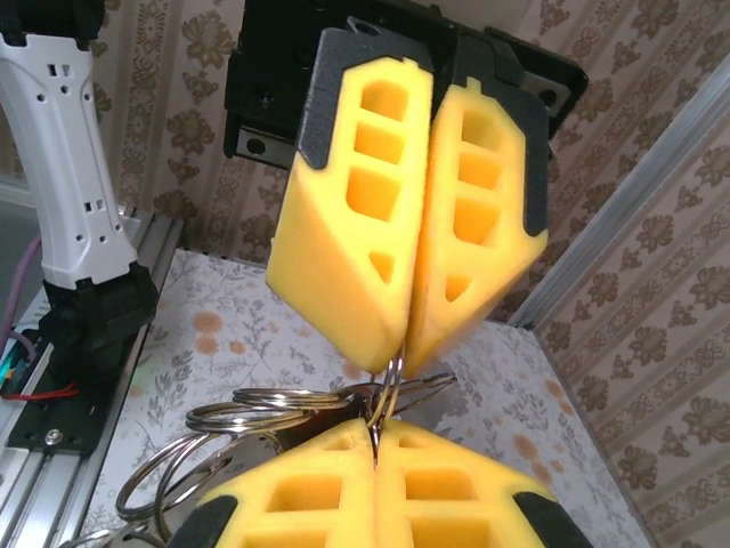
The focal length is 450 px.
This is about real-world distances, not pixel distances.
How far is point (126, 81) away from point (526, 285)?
2.645 feet

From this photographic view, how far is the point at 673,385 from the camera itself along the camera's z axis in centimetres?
68.3

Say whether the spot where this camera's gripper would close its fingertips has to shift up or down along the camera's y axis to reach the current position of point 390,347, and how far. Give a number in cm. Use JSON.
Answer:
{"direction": "up", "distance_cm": 2.3}

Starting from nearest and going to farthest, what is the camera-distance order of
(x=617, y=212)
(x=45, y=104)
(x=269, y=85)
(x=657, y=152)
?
(x=269, y=85) < (x=45, y=104) < (x=657, y=152) < (x=617, y=212)

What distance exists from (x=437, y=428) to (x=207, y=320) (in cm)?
35.3

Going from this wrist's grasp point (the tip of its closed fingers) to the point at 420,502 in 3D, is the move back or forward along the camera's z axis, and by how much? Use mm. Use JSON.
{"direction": "back", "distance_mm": 32}

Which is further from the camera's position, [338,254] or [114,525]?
[114,525]

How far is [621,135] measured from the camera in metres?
0.746

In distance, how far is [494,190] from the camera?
96mm

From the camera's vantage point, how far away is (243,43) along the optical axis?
12.2 centimetres

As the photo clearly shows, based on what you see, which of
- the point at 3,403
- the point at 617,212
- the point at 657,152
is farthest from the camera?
the point at 617,212

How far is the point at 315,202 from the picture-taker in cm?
7.9

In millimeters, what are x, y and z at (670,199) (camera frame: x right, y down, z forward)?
(519, -128, 757)

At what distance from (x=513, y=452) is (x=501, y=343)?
245 mm

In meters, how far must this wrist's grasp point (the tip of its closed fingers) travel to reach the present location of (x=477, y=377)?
0.692

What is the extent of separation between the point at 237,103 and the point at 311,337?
21.65 inches

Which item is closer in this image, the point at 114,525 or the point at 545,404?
the point at 114,525

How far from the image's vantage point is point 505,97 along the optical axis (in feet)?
0.353

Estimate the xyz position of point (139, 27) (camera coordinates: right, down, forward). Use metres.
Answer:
(-0.291, -0.312, 0.560)

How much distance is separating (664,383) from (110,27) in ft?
3.085

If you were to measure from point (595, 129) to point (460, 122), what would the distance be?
0.755 meters

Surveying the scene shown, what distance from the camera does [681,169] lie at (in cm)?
74.9

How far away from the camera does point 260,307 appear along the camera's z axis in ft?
2.179

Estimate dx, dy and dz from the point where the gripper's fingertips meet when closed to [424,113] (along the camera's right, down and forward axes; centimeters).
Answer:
(1.1, -7.0, 0.3)

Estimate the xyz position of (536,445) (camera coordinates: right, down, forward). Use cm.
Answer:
(25.7, 26.3, 67.7)

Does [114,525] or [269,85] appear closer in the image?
[269,85]

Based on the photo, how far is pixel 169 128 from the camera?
0.644 meters
